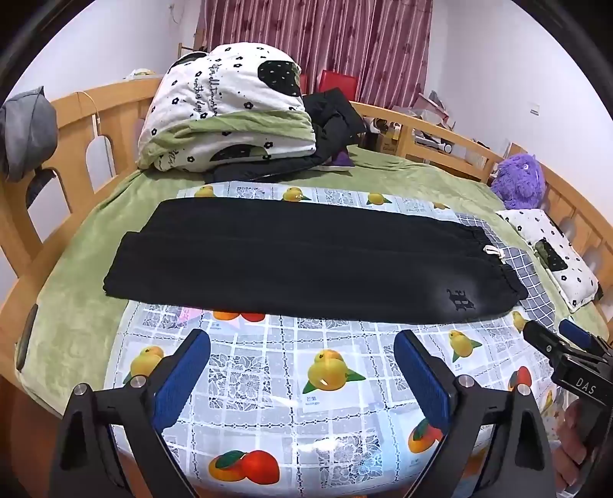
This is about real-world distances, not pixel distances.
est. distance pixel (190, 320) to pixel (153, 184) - 56.6 centimeters
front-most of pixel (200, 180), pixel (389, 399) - pixel (389, 399)
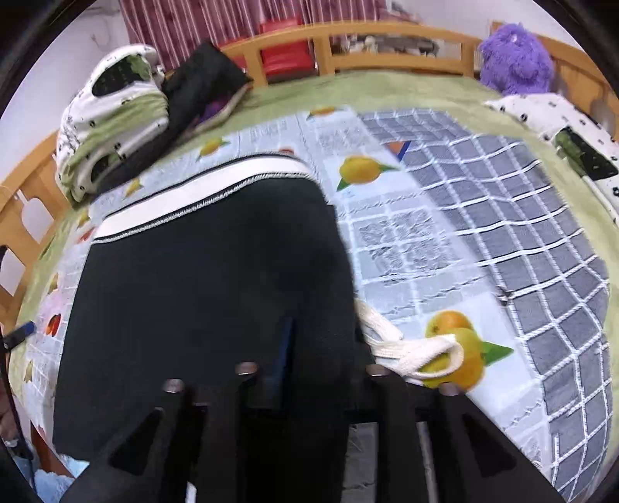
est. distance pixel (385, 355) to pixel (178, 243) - 16.9 centimeters
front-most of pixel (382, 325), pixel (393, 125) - pixel (382, 325)
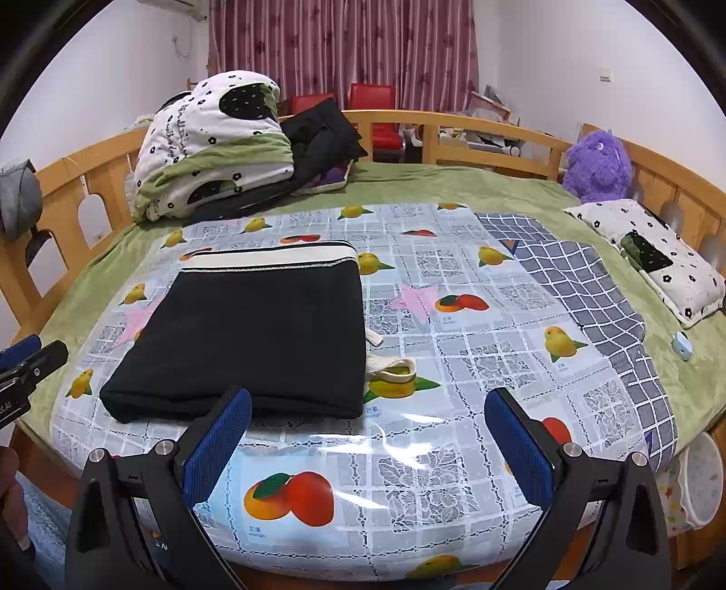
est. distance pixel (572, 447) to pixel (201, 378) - 29.5 centimeters
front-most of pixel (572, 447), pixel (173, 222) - pixel (572, 447)
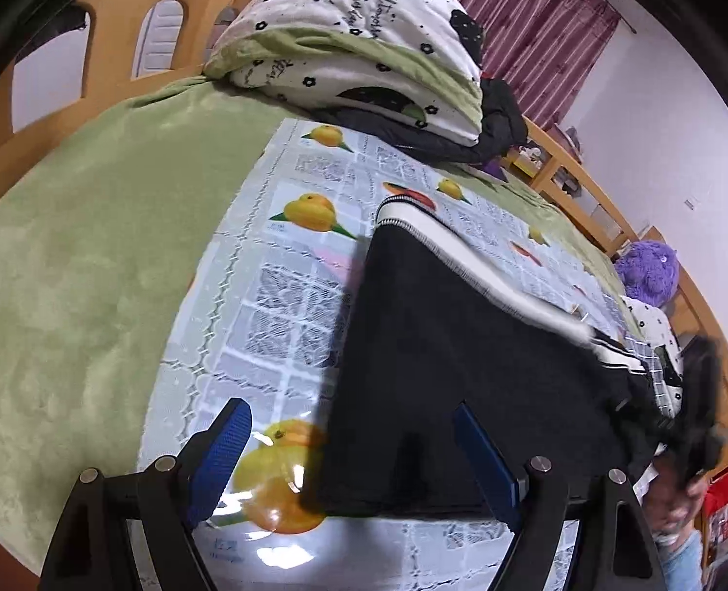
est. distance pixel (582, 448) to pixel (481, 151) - 66.2 centimeters
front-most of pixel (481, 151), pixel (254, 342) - pixel (254, 342)
